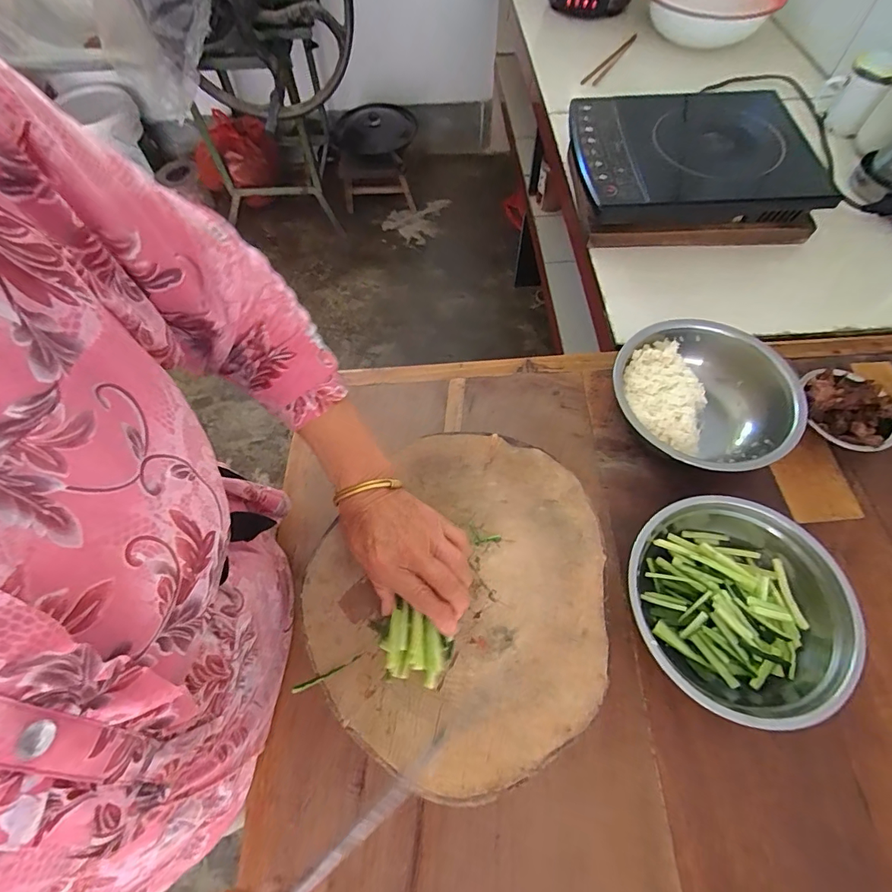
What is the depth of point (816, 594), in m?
0.398
